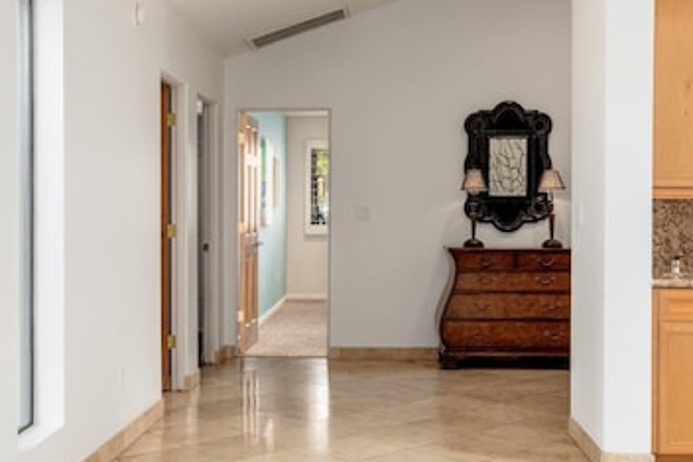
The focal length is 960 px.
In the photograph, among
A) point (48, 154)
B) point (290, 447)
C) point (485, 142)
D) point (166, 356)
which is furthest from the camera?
point (485, 142)

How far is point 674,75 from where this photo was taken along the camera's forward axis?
4.55 metres

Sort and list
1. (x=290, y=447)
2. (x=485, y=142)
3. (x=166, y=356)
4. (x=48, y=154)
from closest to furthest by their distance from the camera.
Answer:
(x=48, y=154), (x=290, y=447), (x=166, y=356), (x=485, y=142)

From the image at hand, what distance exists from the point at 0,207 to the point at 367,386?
372cm

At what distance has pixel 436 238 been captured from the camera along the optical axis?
25.1 ft

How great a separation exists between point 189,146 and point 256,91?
1.45 metres

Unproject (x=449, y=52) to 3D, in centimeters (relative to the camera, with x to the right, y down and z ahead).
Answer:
(83, -143, 762)

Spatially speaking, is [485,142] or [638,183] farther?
[485,142]

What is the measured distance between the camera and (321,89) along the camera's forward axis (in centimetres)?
768

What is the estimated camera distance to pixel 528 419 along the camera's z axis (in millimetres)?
5600

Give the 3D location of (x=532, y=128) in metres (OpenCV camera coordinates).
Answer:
(1.47, -0.81, 7.55)

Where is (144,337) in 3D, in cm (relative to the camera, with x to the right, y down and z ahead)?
(-110, 58, 524)

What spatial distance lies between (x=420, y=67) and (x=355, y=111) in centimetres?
62

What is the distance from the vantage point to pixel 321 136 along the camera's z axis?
12.2 metres

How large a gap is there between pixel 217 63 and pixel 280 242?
468 centimetres

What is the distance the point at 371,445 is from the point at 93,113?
219 cm

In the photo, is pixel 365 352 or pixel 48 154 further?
pixel 365 352

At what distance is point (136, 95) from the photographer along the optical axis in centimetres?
507

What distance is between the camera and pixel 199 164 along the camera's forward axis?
293 inches

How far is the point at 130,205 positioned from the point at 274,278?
6.29 metres

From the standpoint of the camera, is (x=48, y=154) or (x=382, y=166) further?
(x=382, y=166)

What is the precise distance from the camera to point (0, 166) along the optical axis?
11.1 ft

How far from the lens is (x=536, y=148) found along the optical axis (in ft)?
24.7
